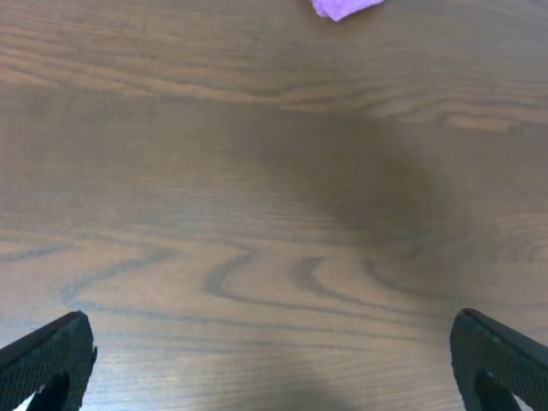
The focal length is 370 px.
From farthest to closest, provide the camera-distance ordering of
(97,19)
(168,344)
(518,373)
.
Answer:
(97,19) > (168,344) > (518,373)

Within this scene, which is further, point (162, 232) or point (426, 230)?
point (426, 230)

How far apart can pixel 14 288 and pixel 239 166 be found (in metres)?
0.248

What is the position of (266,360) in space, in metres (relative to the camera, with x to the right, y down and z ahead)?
(-0.007, 0.151, 0.361)

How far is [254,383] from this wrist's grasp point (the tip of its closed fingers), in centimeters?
29.2

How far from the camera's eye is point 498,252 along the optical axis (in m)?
0.444

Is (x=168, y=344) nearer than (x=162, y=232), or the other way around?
(x=168, y=344)

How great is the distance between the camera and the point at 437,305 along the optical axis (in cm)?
41.0

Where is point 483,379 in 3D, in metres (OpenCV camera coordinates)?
(0.047, 0.039, 0.084)

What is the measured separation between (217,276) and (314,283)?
0.102 metres

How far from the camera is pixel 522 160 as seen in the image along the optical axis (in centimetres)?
49.2

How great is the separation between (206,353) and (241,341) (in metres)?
0.035

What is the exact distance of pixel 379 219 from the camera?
427mm

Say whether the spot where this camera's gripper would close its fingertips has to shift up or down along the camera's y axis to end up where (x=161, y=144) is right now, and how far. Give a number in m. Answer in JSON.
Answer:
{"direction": "up", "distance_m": 0.101}

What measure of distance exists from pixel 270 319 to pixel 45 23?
41.9cm

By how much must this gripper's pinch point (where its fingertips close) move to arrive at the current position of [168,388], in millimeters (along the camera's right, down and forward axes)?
(-95, 134, 242)

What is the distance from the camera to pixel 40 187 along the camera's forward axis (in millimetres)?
365

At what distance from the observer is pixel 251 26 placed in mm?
473

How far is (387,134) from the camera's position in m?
0.463

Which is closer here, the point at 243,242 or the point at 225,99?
the point at 243,242

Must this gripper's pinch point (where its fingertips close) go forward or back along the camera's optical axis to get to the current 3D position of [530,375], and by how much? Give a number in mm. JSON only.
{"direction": "back", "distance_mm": 26}

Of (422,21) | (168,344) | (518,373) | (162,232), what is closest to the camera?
(518,373)

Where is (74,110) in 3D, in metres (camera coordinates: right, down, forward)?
(-0.216, -0.104, 0.395)

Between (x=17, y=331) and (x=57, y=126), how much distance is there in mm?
207

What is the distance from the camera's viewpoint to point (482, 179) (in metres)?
0.471

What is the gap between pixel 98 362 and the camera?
332 millimetres

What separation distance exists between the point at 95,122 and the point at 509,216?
1.646ft
